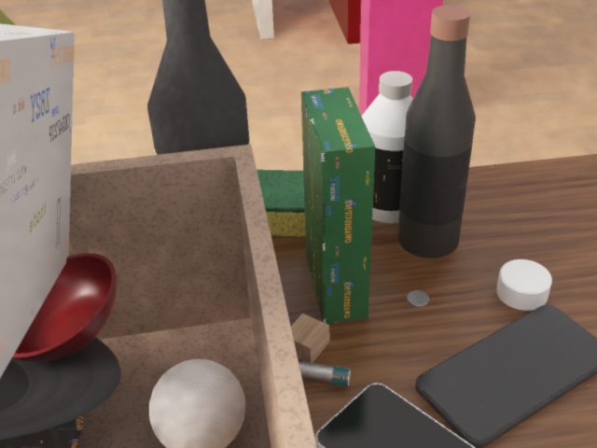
Tell me how far into the scene the bowl at (72, 310) sits, measured from the camera. (in centimeters) No need to be exact. Leave out the unit. 52
From where this photo was taken, how far away is the coin at (417, 299) (centimeters)? No need to be exact. Leave out the unit. 66
The phone at (512, 374) or pixel (266, 14): which one is nearer the camera? phone at (512, 374)
How far off is pixel (480, 144) from whoever took this picture (centimeters)? No need to be exact. Leave out the unit. 205
how far is the bowl at (72, 310) from the ball at (197, 406) in real life
(in centimeters) No need to be exact. Leave out the unit. 11
Give me the depth of the ball at (197, 406). (in centimeters) No need to be exact. Leave out the unit. 49
Which of pixel (121, 196) and pixel (430, 173) is at the front, depth-wise? pixel (121, 196)
Which is farther out, pixel (128, 414) or pixel (584, 263)? pixel (584, 263)
